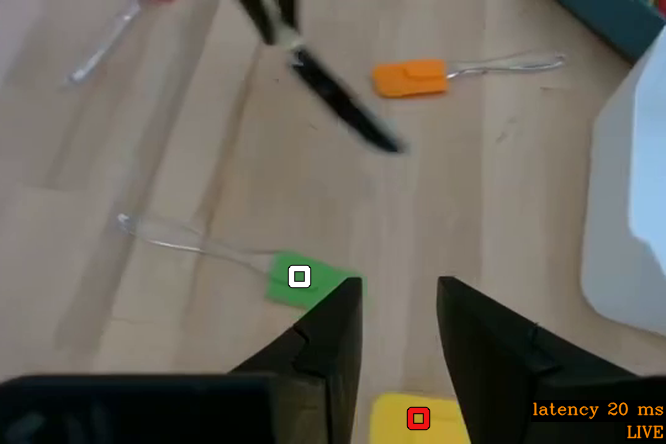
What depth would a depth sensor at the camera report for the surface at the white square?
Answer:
0.260 meters.
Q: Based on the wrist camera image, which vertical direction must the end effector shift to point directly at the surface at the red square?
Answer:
Down.
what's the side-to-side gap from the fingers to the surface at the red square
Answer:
0.023 meters right.
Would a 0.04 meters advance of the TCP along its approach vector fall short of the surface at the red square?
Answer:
Yes.
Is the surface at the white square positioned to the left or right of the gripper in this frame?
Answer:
Left.
